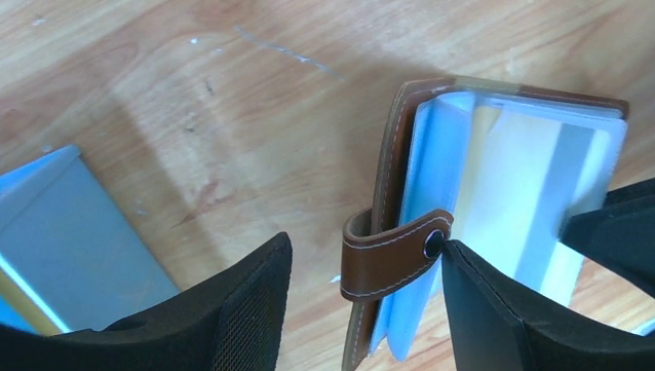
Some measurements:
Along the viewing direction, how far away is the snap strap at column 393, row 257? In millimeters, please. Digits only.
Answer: 126
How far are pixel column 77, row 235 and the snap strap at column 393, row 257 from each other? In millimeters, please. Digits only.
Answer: 102
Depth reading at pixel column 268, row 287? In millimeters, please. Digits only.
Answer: 117
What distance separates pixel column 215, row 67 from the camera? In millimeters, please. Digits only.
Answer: 172
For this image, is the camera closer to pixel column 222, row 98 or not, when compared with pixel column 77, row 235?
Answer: No
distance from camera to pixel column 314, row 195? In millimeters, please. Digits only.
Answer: 195
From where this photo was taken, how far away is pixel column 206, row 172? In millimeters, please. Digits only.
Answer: 186
